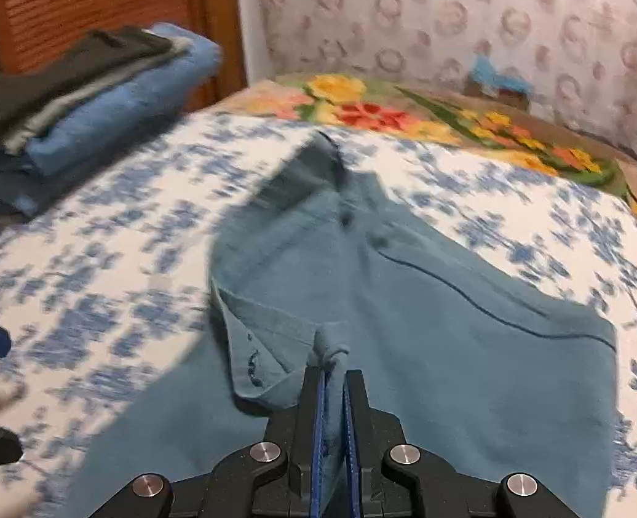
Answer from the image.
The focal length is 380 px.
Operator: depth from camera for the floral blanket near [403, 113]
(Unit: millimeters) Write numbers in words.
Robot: One thousand eighty-nine millimetres
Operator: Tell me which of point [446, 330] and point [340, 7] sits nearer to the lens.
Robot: Point [446, 330]
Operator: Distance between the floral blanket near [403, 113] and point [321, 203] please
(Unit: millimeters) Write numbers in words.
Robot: Nine hundred ninety-six millimetres
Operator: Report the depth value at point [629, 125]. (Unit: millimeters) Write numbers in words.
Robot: One thousand three hundred twenty-three millimetres
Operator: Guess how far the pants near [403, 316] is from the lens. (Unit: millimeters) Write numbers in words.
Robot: One hundred eighty-eight millimetres
